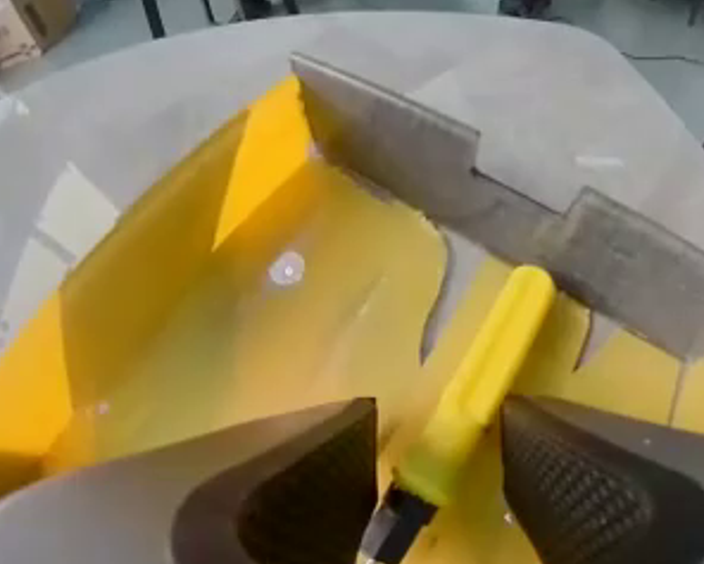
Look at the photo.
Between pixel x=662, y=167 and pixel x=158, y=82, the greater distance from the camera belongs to pixel x=158, y=82.
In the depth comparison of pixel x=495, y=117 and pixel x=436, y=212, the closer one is pixel x=436, y=212.
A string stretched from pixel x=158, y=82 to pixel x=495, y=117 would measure 22 cm.
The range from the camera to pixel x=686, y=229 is 12 cm.
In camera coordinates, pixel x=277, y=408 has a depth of 13 cm.
